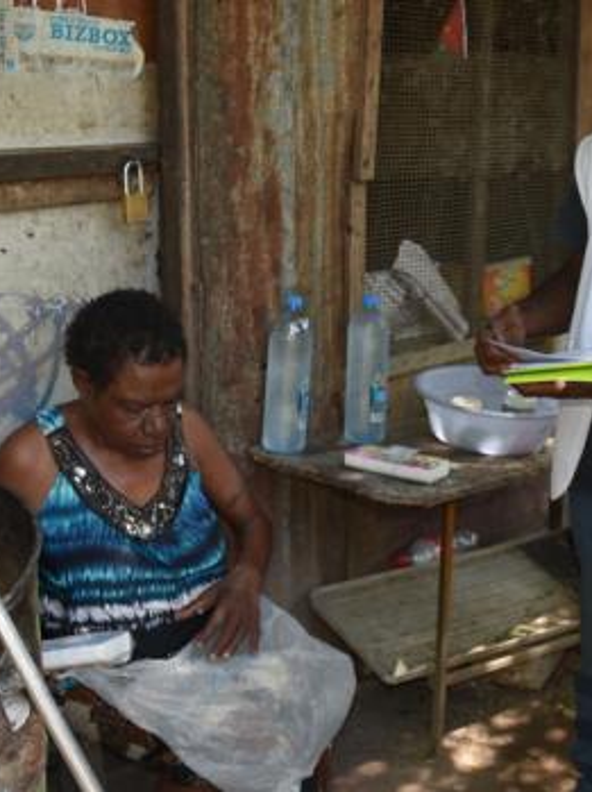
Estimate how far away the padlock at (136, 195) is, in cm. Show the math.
Edge pixels: (134, 159), (135, 224)
Physical span ≈ 16.4 cm
Apparent span = sqrt((135 - 134)^2 + (224 - 159)^2) = 65 px
Focal length ≈ 1250 px
Distance = focal length * physical span / apparent span = 1250 * 16.4 / 65 = 315.4 cm
